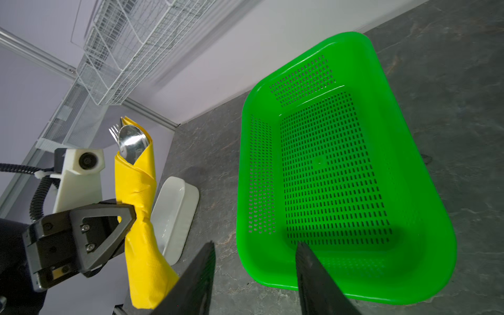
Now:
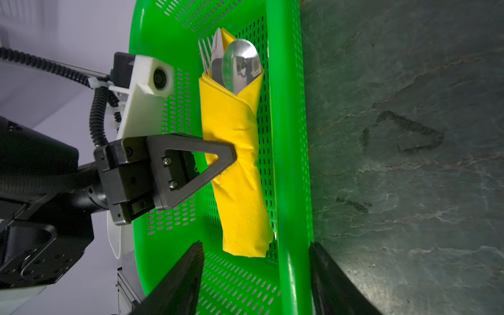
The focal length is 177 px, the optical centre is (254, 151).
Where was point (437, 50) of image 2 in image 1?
[422, 123]
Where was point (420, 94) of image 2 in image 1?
[418, 140]
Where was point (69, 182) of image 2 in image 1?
moved
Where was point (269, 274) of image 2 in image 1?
[331, 251]
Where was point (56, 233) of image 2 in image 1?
moved
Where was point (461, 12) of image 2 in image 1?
[429, 110]
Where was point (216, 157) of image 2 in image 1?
moved
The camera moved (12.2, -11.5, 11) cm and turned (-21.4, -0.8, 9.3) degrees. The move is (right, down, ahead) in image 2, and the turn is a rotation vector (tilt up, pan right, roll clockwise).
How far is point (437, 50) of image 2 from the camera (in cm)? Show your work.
Match in image 1: (422, 123)
Lens distortion: small, but non-square pixels can throw off triangulation
Estimated depth ≈ 12.3 cm
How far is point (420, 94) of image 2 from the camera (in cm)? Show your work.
Match in image 1: (418, 140)
Lens distortion: small
With the camera's turn undone = (418, 140) rotated by (21.4, 0.8, -9.3) degrees = (435, 36)
Disparity in y = 36 − 94 = -58 px
Pixels from centre = 36 − 151 = -115 px
Depth = (focal length × move down − pixels from centre × move ahead) ÷ disparity = (177 × (-11.5) − (-115) × 11) ÷ (-58) = (-2035.5 − (-1265)) ÷ (-58) = -770.5 ÷ (-58) = 13.3 cm
